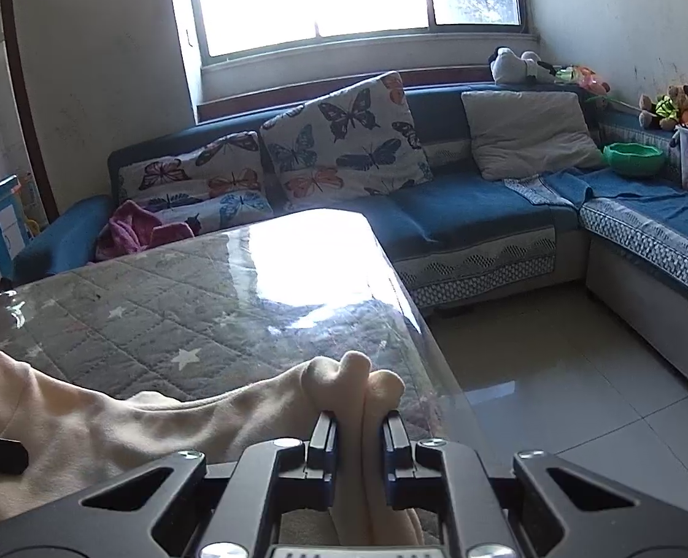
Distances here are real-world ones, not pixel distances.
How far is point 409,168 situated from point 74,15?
1623 mm

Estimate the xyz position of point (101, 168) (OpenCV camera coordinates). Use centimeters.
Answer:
(-106.8, -50.0, 177.0)

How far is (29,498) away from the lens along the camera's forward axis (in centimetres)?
16.2

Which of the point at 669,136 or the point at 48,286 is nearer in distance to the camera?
the point at 48,286

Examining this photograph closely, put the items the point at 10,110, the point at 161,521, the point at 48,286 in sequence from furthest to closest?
the point at 10,110
the point at 48,286
the point at 161,521

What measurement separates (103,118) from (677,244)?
7.038 feet

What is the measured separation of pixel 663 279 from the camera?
3.286 ft

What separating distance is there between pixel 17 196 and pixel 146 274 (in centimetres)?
311.3

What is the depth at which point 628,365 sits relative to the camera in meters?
1.105

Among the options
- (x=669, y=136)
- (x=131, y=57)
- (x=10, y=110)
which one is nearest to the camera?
(x=669, y=136)

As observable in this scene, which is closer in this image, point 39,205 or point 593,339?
point 593,339

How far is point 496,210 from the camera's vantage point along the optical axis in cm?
137.3

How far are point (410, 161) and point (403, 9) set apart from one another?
1268 millimetres

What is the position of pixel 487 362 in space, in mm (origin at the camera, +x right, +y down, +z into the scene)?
(410, 236, 1241)

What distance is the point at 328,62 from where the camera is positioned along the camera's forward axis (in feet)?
7.624

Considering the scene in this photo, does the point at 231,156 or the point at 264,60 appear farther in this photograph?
the point at 264,60

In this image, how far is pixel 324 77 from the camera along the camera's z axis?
7.717 ft

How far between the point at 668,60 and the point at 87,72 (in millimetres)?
2506

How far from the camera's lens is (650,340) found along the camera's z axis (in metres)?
1.110

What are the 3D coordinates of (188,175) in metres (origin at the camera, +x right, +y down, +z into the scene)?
(-0.601, -0.408, 1.667)

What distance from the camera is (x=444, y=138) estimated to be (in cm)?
186.8

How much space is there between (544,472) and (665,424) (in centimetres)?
115.9

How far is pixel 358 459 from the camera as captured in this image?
117 millimetres
